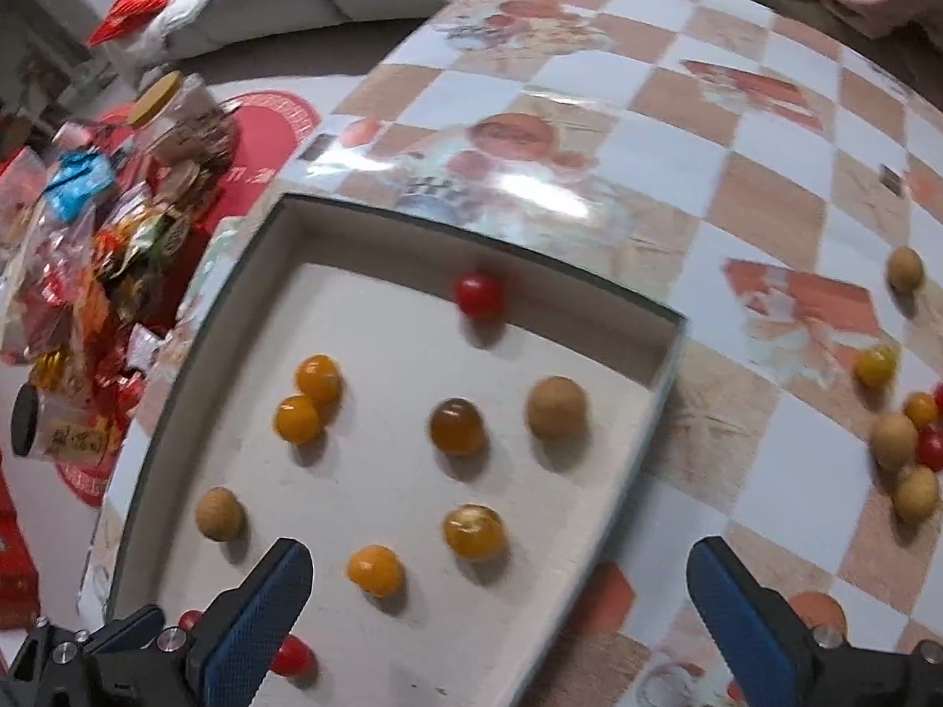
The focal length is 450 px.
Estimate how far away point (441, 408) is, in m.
0.173
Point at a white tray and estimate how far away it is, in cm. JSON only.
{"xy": [413, 689], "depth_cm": 17.0}
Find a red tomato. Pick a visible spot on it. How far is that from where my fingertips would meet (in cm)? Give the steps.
Where the fingertips would meet: at (502, 539), depth ≈ 12.9 cm
Red tomato: at (478, 294), depth ≈ 18.3 cm
Ahead = object depth − fingertip depth = 18.3 − 12.9 = 5.4 cm
Right of the fingertips ≈ -0.9 cm
Down from the fingertips ≈ -8.8 cm
Distance = √(ahead² + right² + down²) = √(5.4² + (-0.9)² + (-8.8)²) = 10.4 cm
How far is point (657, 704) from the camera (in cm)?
15.7
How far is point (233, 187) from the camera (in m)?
0.523
